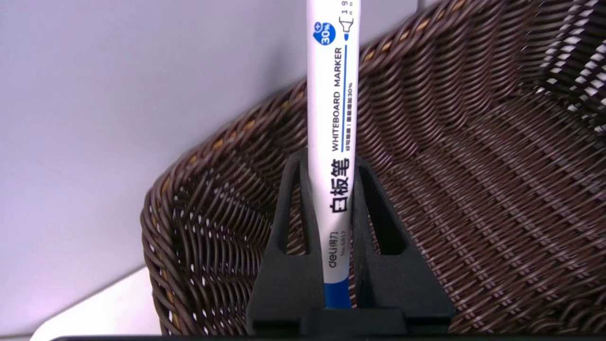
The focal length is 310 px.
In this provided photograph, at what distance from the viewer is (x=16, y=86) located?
4.18 inches

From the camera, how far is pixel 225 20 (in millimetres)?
118

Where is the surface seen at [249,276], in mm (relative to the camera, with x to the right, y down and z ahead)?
(-32, 61, 180)

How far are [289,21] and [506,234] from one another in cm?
18.1

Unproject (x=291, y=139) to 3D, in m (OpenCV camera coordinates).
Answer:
(-0.006, -0.018, 0.171)

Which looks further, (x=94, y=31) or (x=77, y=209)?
(x=77, y=209)

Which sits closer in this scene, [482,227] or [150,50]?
[150,50]

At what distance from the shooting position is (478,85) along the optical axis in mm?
207

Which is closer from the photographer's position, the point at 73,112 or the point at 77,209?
the point at 73,112

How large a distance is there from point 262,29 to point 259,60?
0.051 feet

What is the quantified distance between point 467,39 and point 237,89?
0.13 meters

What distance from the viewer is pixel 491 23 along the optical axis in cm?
16.7

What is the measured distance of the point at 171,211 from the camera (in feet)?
0.50

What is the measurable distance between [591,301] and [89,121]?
0.886 feet

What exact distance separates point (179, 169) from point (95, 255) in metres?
0.12

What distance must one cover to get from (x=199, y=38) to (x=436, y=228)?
0.593 ft

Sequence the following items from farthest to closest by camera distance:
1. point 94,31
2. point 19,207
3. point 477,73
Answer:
point 477,73
point 19,207
point 94,31

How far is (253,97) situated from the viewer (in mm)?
158

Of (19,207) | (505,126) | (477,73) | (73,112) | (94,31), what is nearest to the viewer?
(94,31)

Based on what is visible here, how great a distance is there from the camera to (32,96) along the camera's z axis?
0.11 meters

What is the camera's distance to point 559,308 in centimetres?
17.2

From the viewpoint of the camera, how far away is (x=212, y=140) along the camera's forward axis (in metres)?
0.16

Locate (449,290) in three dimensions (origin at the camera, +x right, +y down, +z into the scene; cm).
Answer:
(9.1, 7.3, 18.9)
